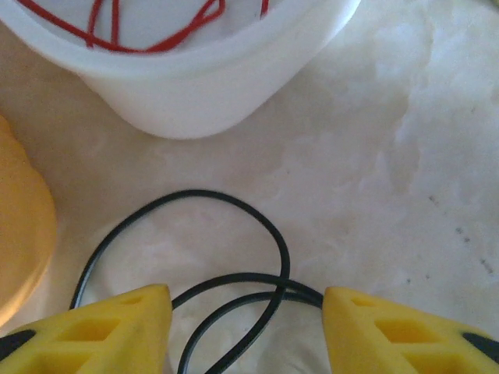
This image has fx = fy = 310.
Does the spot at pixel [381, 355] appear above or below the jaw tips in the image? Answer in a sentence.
In the image, the spot at pixel [381, 355] is below the jaw tips.

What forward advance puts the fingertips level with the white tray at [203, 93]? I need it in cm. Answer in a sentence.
The white tray at [203, 93] lies ahead of the gripper tips, along the gripper axis, by 2.9 centimeters.

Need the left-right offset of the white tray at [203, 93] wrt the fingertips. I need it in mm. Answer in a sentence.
Seen from the wrist camera, the white tray at [203, 93] is offset from the fingertips by 14 millimeters to the left.

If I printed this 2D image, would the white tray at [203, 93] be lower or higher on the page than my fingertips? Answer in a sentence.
The white tray at [203, 93] is higher in the 2D image.

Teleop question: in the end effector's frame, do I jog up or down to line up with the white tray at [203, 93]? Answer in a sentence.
For pointing at the white tray at [203, 93], the required vertical shift in the gripper's own frame is up.

